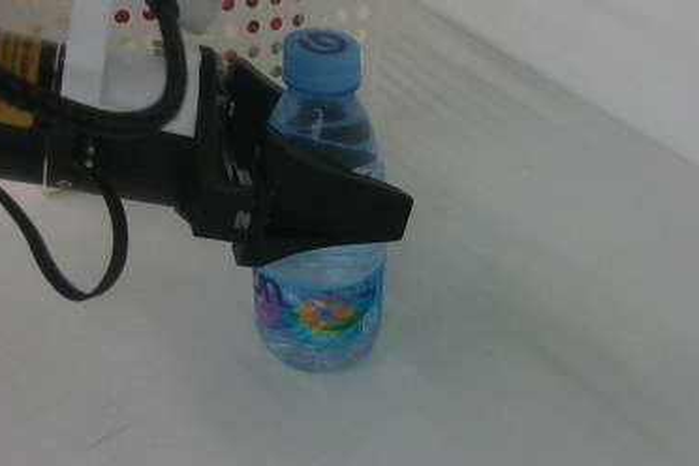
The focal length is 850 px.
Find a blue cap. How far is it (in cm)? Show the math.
Pixel: (322, 53)
Endpoints: (284, 61), (359, 61)
Size in pixels = 359 - 284 = 75 px
Physical size: about 2.9 cm
Distance = focal length * physical size / size in pixels = 850 * 2.9 / 75 = 32.9 cm
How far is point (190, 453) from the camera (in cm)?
39.9
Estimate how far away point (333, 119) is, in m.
0.343
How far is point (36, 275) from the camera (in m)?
0.472
